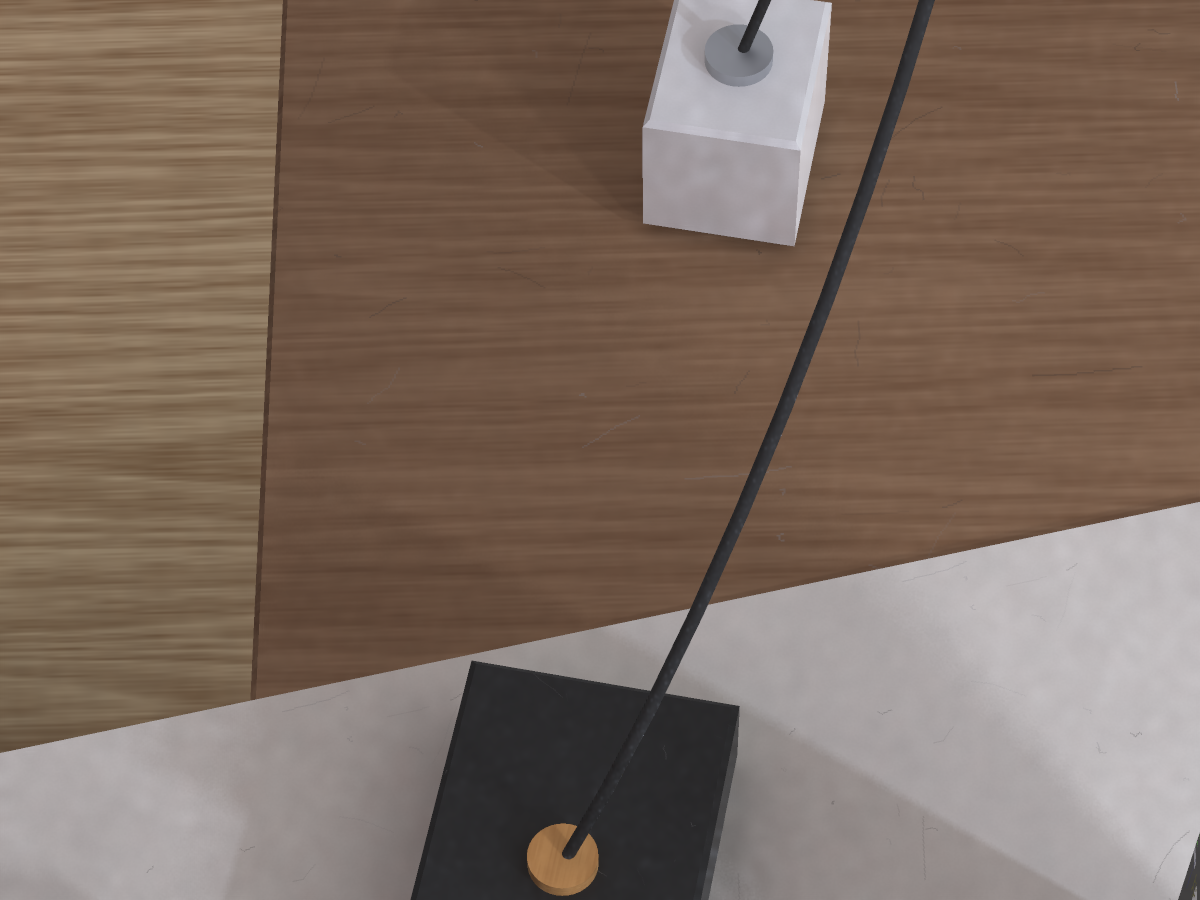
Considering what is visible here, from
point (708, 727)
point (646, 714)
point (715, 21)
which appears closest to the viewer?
point (646, 714)

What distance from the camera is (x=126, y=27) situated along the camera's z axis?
2220 mm

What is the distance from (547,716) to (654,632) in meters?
0.069

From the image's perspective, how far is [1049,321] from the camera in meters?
1.085

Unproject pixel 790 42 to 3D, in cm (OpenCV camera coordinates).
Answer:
(6.4, -13.7, 107.7)

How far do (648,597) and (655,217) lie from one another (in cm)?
14.7

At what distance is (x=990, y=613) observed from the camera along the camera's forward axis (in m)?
1.020

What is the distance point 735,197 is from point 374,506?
0.532 feet

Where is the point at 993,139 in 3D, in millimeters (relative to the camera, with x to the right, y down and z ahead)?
(139, -110, 1129)

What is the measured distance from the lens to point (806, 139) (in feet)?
3.522

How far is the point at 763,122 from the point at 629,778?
23.8 cm

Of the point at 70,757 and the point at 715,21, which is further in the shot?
the point at 715,21

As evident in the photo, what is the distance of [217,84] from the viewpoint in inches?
86.24

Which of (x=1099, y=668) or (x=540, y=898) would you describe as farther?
(x=1099, y=668)

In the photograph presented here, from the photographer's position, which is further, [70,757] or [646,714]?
[70,757]

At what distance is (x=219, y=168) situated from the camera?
2.150m

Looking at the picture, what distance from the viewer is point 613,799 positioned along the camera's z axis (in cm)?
94.5

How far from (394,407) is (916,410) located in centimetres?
17.4

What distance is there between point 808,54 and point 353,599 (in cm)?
23.9

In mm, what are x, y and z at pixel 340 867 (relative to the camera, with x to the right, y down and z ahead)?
(-79, 127, 974)

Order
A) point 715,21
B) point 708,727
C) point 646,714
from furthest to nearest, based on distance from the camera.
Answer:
point 715,21
point 708,727
point 646,714

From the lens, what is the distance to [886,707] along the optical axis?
39.43 inches

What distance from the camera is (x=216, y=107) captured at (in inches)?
85.80
